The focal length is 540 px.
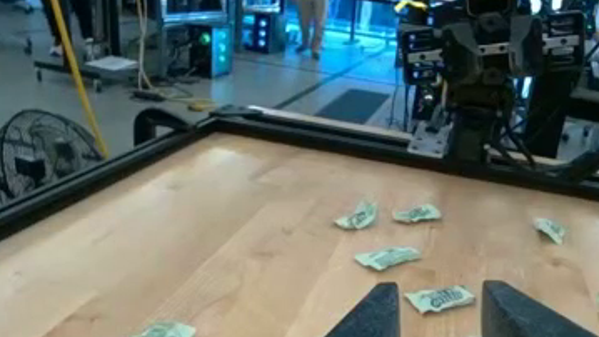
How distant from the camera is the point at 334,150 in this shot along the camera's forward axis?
0.813 metres

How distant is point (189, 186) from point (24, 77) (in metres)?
4.759

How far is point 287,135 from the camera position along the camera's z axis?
2.734ft

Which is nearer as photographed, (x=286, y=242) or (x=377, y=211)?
(x=286, y=242)

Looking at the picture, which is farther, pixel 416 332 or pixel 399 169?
pixel 399 169

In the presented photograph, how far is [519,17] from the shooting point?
0.521 m

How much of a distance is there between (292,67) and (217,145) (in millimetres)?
4618

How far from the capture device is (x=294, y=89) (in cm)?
508.5

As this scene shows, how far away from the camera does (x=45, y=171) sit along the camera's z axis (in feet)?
6.187

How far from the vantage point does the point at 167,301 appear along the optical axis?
0.405 meters

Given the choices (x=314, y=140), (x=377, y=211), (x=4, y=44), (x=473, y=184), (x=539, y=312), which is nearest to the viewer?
(x=539, y=312)

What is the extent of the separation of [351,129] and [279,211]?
329mm

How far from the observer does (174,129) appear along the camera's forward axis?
2.579ft

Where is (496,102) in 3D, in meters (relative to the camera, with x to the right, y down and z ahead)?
(0.269, -0.091, 0.714)

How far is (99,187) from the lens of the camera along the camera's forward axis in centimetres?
59.9

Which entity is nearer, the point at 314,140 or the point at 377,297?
the point at 377,297

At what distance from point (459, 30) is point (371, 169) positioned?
269 millimetres

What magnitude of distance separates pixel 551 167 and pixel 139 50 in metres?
4.912

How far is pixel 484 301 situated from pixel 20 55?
6217 mm

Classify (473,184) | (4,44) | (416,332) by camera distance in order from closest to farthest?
(416,332) < (473,184) < (4,44)

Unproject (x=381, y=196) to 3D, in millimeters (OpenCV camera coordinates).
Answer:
(102, 34, 660)

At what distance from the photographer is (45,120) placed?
6.109 ft

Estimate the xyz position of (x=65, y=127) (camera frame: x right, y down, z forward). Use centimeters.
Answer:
(-73.7, -12.7, 188.2)
